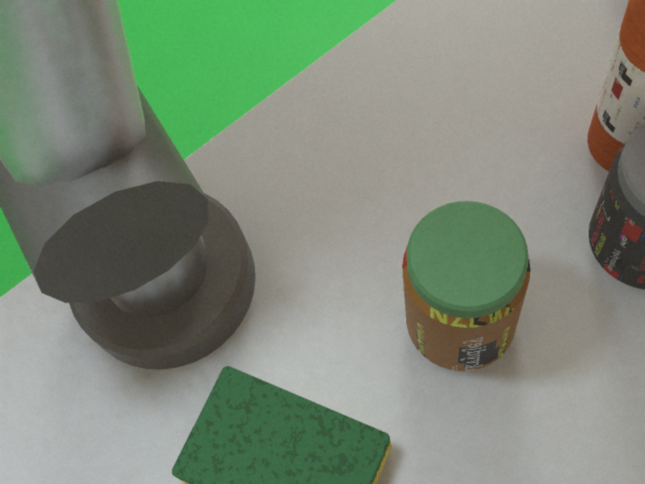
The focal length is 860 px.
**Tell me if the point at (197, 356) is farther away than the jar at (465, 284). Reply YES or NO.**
YES

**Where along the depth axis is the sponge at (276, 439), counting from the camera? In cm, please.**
52.1

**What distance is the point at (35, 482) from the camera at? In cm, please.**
55.2

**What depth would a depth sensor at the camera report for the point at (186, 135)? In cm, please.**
151.5

